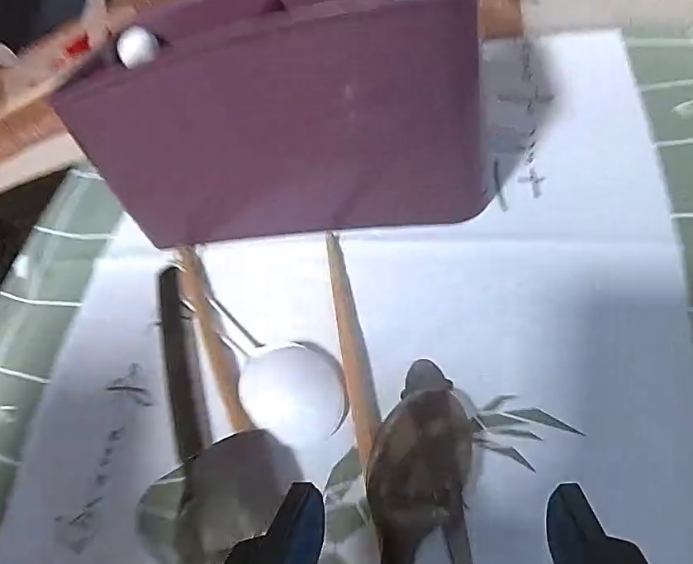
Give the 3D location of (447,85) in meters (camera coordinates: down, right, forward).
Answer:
(-0.070, 0.032, 0.167)

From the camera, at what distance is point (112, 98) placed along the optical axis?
18.7 cm

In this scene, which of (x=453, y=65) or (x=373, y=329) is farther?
(x=373, y=329)

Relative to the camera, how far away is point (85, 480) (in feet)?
0.636

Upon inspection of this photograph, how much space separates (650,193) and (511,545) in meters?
0.163

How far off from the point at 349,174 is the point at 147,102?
0.090 meters

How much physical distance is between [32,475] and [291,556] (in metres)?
0.191

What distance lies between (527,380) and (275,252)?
0.424 feet

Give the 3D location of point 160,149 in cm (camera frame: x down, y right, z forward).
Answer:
(-5.9, -8.2, 20.8)

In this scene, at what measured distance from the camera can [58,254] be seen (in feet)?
0.952

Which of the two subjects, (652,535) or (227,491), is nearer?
(652,535)

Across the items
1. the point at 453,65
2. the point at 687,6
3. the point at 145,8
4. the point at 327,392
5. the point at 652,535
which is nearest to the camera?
the point at 652,535

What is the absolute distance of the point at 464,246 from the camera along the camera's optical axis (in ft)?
0.684

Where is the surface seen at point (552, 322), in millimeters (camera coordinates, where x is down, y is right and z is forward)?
(14, 75, 175)

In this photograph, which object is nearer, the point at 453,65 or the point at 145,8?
the point at 453,65

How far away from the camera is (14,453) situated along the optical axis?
0.214 metres

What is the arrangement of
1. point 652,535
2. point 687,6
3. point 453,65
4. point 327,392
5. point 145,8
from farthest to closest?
point 145,8, point 687,6, point 327,392, point 453,65, point 652,535

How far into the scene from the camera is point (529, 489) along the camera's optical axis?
5.59 inches

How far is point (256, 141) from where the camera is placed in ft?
0.651

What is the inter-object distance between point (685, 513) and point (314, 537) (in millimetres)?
115

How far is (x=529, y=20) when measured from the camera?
0.956ft

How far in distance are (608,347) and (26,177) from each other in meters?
0.501

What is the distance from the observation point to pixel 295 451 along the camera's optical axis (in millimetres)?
174
